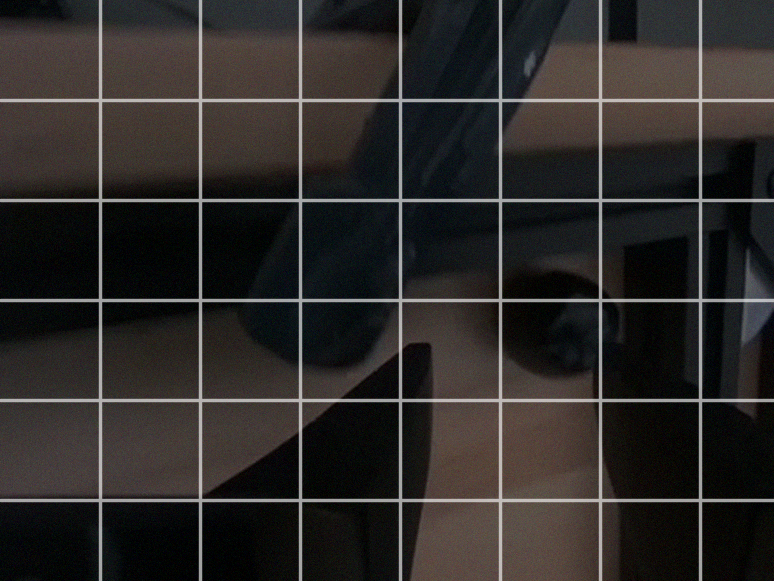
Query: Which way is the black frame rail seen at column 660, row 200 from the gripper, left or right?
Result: right
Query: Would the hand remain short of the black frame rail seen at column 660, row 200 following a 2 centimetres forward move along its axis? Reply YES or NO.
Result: YES
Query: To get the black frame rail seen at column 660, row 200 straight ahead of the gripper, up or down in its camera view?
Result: up
